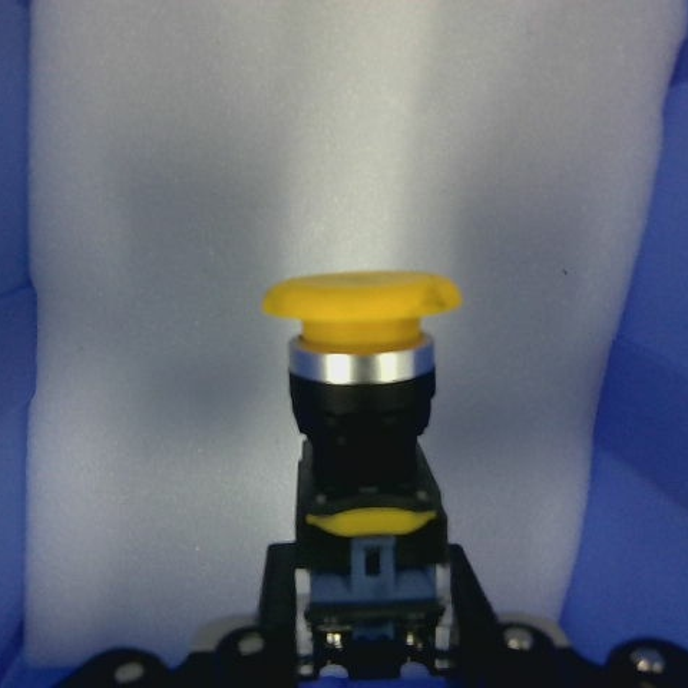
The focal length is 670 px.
Prompt: If the white foam should be pushed away from the yellow button @ 351,311, do the fingers go on its right or left side in the camera image?
Response: Right

Prompt: Would panning the wrist camera slightly left bring the white foam nearer the image centre?
Response: Yes

Prompt: In pixel coordinates where y counts downward from the top row, which of the yellow button @ 351,311 or the white foam has the smaller y value?
Response: The white foam

Prompt: Printing this photo line by line beginning at the top, would the yellow button @ 351,311 start printing later than the white foam?
Response: Yes

